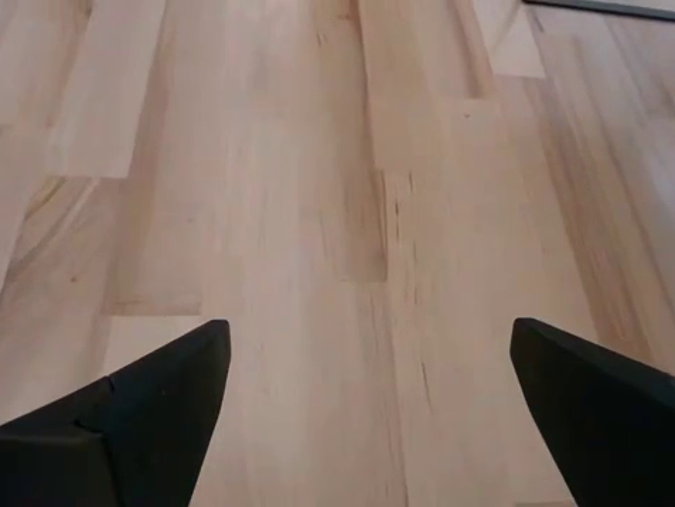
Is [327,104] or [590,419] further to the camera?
[327,104]

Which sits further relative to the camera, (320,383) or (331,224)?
(331,224)

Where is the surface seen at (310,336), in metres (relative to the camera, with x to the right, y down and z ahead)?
(-0.013, 0.040, 0.221)

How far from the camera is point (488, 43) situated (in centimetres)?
34.3

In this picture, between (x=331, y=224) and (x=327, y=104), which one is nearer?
(x=331, y=224)

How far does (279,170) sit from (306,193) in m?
0.02

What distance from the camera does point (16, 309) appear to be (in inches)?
8.20

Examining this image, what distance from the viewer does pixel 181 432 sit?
0.08 meters

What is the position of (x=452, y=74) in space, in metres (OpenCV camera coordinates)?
(0.080, -0.125, 0.321)

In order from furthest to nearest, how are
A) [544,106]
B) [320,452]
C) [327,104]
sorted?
[544,106] > [327,104] > [320,452]

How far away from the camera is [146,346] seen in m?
0.21

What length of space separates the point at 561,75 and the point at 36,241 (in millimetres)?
353

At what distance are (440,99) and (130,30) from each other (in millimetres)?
209

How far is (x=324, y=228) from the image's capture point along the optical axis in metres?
0.25

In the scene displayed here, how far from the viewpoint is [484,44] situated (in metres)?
0.34

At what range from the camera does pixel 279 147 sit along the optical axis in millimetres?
271

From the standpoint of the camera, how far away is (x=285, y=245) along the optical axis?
0.792 feet

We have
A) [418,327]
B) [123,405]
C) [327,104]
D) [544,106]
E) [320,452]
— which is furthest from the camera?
[544,106]

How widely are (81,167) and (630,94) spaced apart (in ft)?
1.22

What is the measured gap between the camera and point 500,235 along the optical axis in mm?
262

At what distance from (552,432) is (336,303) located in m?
0.15

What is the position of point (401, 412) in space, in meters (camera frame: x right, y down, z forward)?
(0.029, 0.072, 0.209)

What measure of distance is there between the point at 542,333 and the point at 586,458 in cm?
2.4
